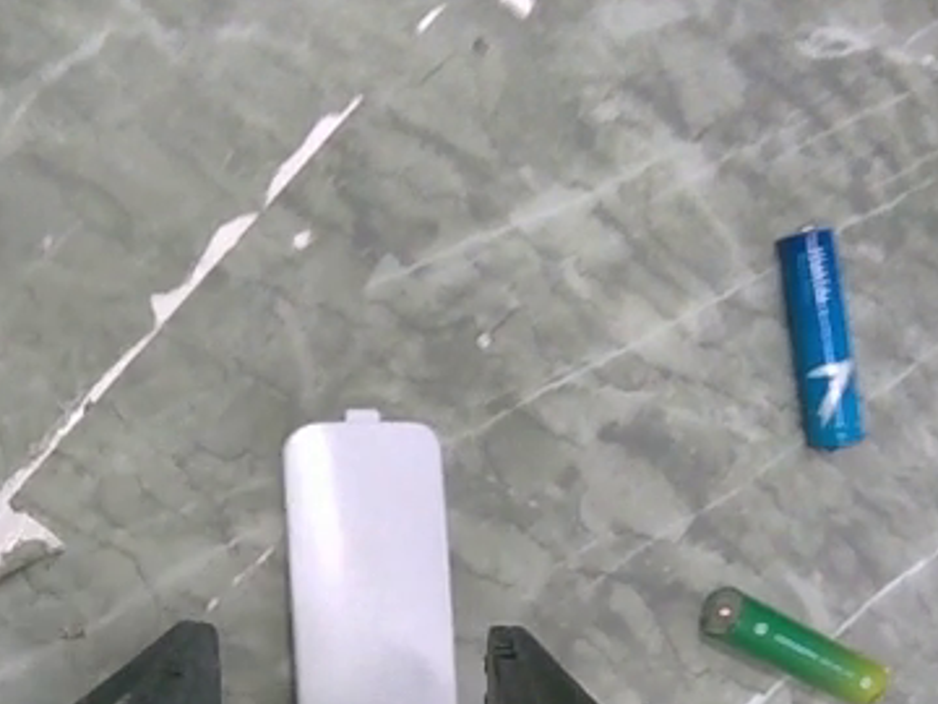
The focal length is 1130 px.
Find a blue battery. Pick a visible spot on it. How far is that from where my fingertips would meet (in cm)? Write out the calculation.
Where the fingertips would meet: pixel (346, 645), depth ~ 14.9 cm
Blue battery: pixel (811, 249), depth ~ 21.7 cm
Ahead = object depth - fingertip depth = 21.7 - 14.9 = 6.8 cm
Right of the fingertips ~ 8.7 cm
Down from the fingertips ~ -6.8 cm
Total distance = sqrt(ahead**2 + right**2 + down**2) = sqrt(6.8**2 + 8.7**2 + (-6.8)**2) = 13.0 cm
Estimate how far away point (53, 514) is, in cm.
16.2
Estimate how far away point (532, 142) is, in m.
0.197
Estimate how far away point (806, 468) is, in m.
0.228
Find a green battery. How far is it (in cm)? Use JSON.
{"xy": [741, 624], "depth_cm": 21.0}
